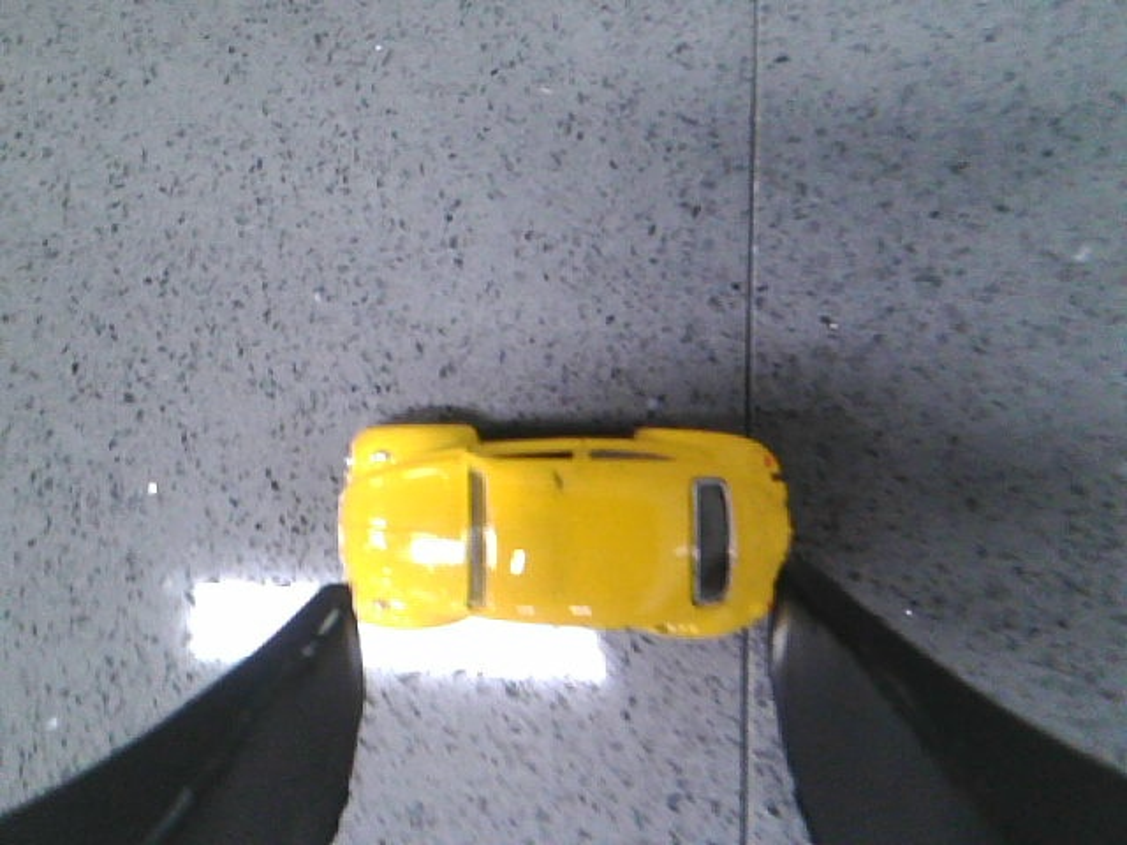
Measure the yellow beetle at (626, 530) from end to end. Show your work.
Physical span ≈ 10.1 cm
Edge pixels: (338, 520), (789, 536)
Span in pixels = √((789 - 338)² + (536 - 520)²) = 451 px
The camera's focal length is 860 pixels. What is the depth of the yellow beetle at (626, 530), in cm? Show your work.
Depth = focal length × physical span / span in pixels = 860 × 10.1 / 451 = 19.3 cm
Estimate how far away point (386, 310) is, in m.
0.222
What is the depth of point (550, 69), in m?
0.222
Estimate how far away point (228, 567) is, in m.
0.222
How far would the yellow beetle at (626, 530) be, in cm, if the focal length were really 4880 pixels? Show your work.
Depth = focal length × physical span / span in pixels = 4880 × 10.1 / 451 = 109.3 cm
